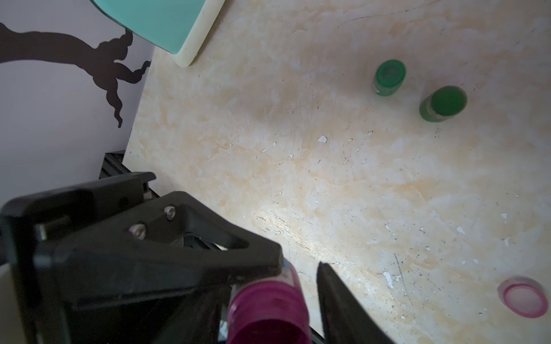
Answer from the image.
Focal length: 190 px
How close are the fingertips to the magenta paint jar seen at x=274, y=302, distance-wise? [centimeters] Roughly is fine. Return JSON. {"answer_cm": 2}
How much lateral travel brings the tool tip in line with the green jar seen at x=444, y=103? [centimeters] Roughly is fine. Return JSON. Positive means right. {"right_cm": 20}
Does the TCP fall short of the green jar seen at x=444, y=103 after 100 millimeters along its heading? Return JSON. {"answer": true}
